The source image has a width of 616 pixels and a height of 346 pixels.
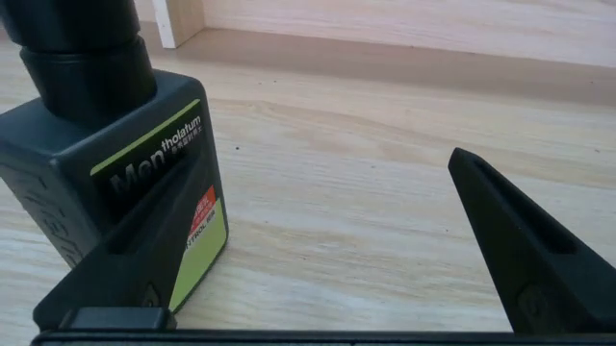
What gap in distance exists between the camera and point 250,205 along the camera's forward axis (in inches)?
8.17

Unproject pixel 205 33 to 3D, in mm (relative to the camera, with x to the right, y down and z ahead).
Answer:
(-144, -199, 443)

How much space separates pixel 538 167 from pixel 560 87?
163mm

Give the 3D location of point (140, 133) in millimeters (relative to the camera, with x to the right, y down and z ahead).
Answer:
(-53, -13, 100)

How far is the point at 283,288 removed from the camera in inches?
6.48

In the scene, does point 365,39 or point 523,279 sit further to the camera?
point 365,39

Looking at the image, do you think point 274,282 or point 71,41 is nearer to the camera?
point 71,41

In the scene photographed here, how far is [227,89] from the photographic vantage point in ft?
1.058

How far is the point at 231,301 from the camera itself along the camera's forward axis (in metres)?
0.159

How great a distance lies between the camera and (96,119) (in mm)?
93

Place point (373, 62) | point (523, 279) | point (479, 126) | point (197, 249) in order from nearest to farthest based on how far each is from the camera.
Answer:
point (523, 279) → point (197, 249) → point (479, 126) → point (373, 62)

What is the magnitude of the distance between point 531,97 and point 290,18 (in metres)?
0.307

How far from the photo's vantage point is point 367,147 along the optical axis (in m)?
0.259

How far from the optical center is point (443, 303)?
16.2 cm

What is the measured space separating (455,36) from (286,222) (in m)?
0.361

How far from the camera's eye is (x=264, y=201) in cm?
21.1

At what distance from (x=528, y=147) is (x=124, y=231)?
0.993 ft

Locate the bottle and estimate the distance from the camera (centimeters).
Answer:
(115, 164), 9.4 centimeters
